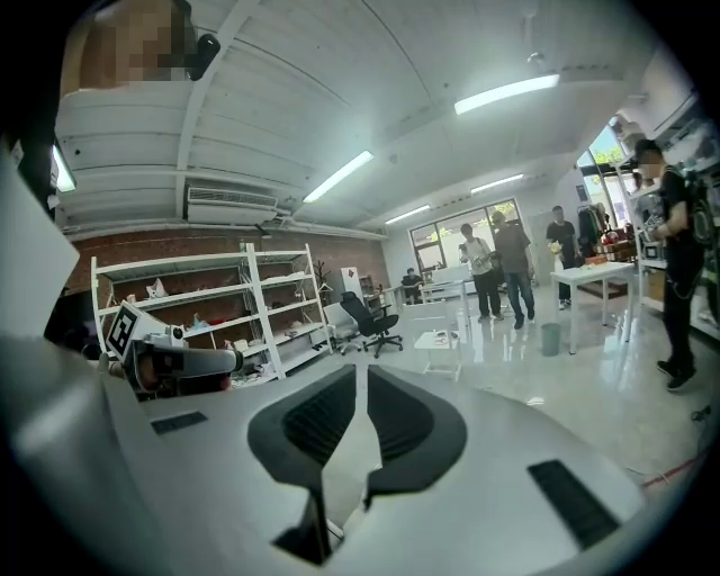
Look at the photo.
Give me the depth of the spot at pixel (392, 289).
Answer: about 16.4 feet
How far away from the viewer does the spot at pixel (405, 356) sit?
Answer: about 7.2 feet
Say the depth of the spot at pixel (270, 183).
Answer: about 6.7 feet
